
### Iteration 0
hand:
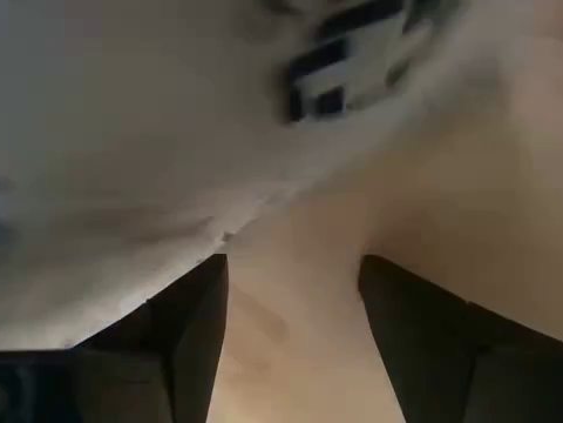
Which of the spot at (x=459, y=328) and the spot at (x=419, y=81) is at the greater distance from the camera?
The spot at (x=419, y=81).

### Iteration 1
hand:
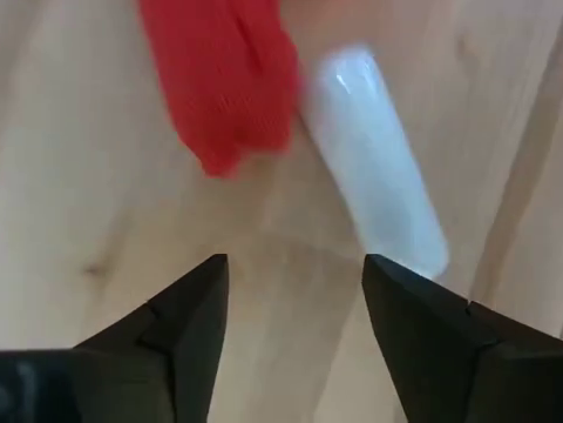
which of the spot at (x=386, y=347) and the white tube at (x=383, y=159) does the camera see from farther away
The white tube at (x=383, y=159).
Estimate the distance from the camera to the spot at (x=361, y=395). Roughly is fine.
14cm.
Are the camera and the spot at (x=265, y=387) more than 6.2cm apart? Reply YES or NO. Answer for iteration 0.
YES.
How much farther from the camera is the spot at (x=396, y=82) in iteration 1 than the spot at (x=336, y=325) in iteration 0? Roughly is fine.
2cm.

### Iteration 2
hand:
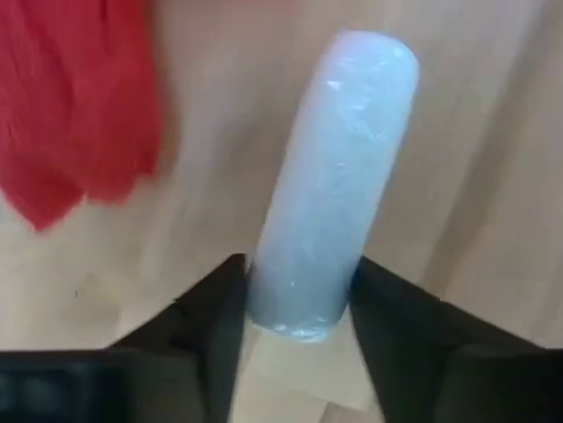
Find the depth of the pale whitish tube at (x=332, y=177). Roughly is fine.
9cm.
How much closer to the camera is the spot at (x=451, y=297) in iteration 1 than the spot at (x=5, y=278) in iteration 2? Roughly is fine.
3cm.
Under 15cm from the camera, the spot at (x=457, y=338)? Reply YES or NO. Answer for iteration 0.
YES.

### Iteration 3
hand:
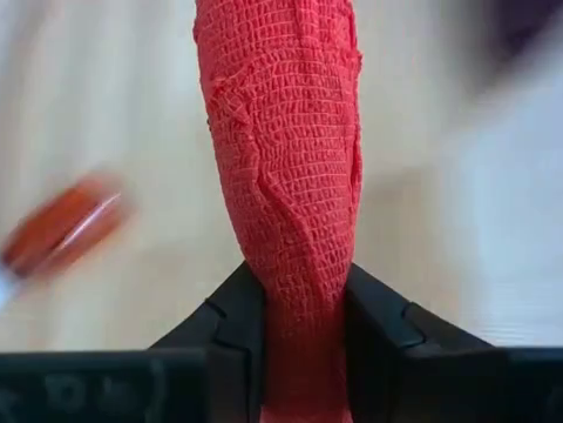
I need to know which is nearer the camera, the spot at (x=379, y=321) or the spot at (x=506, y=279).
The spot at (x=379, y=321).
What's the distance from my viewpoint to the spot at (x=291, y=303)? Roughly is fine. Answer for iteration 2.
9cm.
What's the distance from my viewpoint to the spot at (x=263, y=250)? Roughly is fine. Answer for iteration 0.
12cm.

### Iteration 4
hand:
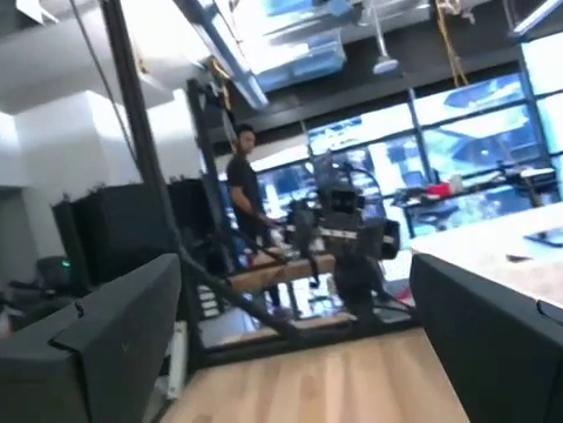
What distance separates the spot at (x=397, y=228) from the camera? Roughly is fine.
60cm.
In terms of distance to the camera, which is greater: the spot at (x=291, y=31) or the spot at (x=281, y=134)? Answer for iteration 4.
The spot at (x=281, y=134).
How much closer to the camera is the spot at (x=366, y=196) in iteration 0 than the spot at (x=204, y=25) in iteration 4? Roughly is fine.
304cm.
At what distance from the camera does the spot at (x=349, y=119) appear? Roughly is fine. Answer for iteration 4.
452cm.
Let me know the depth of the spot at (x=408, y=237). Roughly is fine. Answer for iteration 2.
12cm.
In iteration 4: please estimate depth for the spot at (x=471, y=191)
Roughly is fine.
387cm.
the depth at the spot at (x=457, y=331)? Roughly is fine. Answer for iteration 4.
9cm.
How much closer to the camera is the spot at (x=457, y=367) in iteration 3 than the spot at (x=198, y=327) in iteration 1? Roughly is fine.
3cm.
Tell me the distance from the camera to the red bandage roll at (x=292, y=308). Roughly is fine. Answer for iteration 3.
8cm.
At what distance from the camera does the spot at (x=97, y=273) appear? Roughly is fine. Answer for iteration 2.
11cm.
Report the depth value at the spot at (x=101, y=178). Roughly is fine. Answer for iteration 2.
8cm.
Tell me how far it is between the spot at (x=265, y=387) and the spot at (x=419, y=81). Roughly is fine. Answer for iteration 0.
10cm.
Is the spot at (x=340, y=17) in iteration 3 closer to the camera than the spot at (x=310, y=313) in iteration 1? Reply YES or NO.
YES.
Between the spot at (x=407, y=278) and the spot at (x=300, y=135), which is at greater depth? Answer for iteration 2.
The spot at (x=407, y=278).
